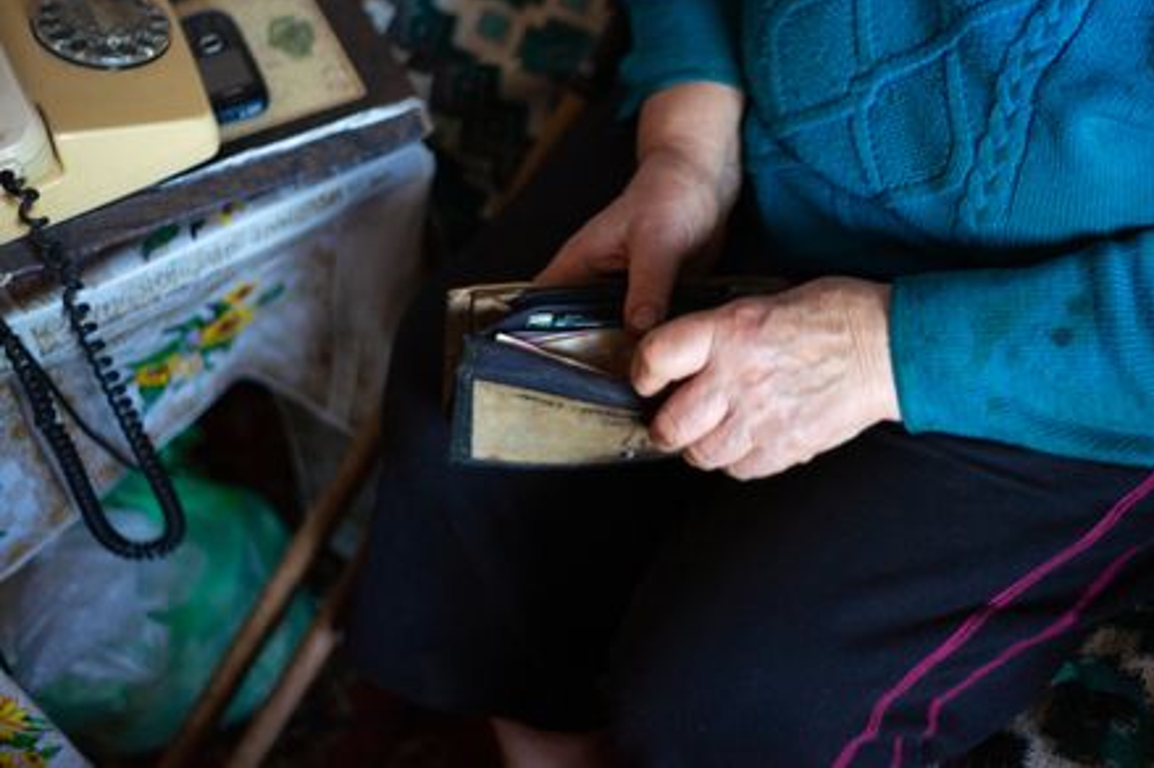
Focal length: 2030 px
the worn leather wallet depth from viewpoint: 0.988 m.
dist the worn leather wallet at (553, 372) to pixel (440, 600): 0.228 m.
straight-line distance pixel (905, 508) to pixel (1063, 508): 0.081 m.
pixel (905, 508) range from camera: 1.032 m.
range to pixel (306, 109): 1.127 m.
